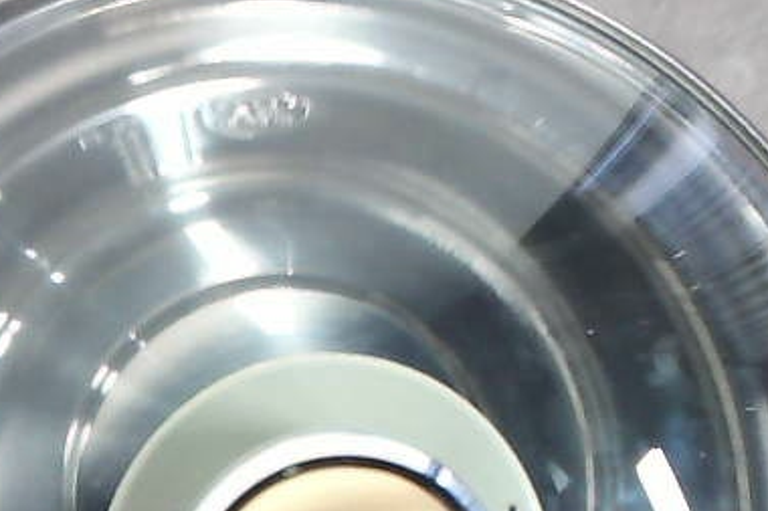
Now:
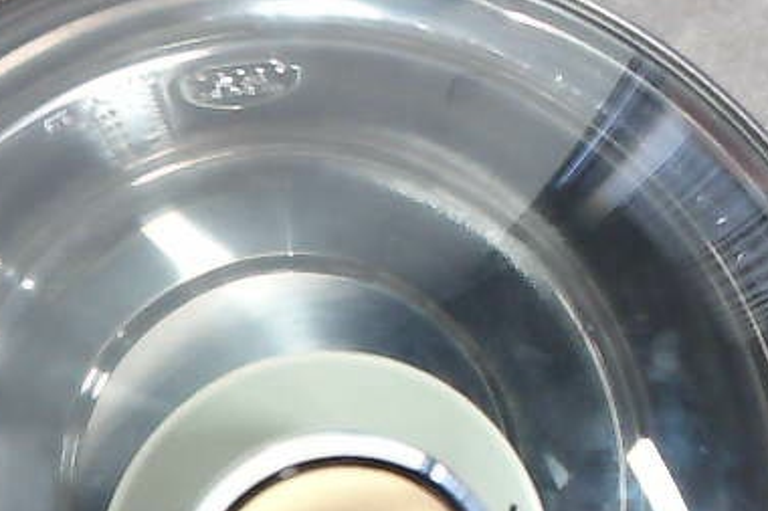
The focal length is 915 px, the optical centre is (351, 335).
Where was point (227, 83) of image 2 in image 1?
[242, 114]
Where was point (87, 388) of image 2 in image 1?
[97, 385]
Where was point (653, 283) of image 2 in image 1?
[623, 310]
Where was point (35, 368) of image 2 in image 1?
[48, 366]
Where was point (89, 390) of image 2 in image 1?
[99, 387]
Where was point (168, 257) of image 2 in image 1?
[178, 268]
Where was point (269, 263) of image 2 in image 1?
[271, 280]
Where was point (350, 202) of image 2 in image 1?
[349, 227]
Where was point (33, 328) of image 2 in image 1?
[50, 327]
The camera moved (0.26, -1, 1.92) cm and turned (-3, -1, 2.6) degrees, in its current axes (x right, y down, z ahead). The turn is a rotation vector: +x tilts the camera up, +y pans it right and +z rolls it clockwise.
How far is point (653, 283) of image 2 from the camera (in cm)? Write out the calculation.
Same point in image 1: (623, 310)
Lens distortion: small
Without the rotation = (623, 310) rotated by (3, 1, -2.6) degrees = (639, 249)
Shift in y = 249 − 283 = -34 px
Pixels from centre = 249 − 335 = -86 px
Depth = (focal length × move down − pixels from centre × move ahead) / shift = (915 × (-1) − (-86) × 1.92) / (-34) = (-915 − (-165.12)) / (-34) = -749.88 / (-34) = 22.1 cm
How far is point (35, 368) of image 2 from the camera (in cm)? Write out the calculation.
Same point in image 1: (48, 366)
Lens distortion: small
Without the rotation = (48, 366) rotated by (3, 1, -2.6) degrees = (66, 331)
Shift in y = 331 − 368 = -37 px
Pixels from centre = 331 − 335 = -4 px
Depth = (focal length × move down − pixels from centre × move ahead) / shift = (915 × (-1) − (-4) × 1.92) / (-37) = (-915 − (-7.68)) / (-37) = -907.32 / (-37) = 24.5 cm
